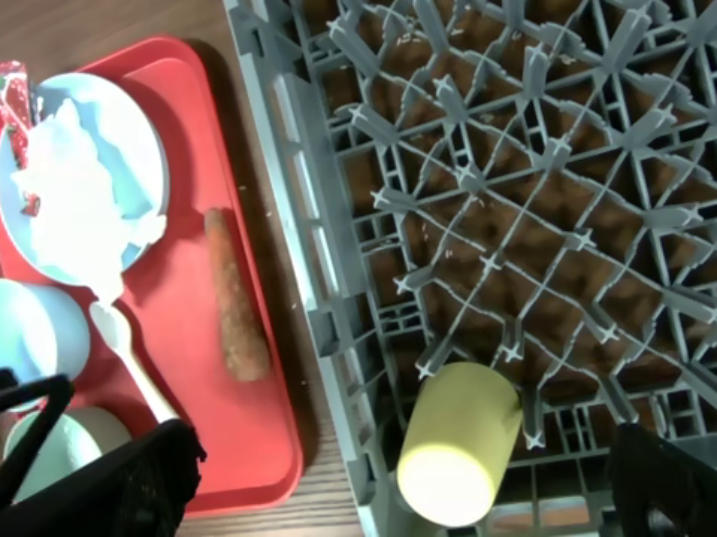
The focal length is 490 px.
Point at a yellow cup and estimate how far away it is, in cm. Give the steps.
Position in the image: (466, 418)
Edge pixels: (408, 427), (508, 460)
Apparent size = √((508 − 408)² + (460 − 427)²) = 105 px
Physical size ≈ 6.3 cm
Distance from the camera = focal length × physical size / apparent size = 490 × 6.3 / 105 = 29.4 cm
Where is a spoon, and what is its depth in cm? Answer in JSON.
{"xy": [111, 321], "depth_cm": 43.5}
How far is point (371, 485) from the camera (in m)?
0.31
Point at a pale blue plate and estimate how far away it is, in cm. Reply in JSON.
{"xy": [114, 120], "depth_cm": 42.5}
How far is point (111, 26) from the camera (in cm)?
43.0
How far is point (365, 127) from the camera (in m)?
0.30
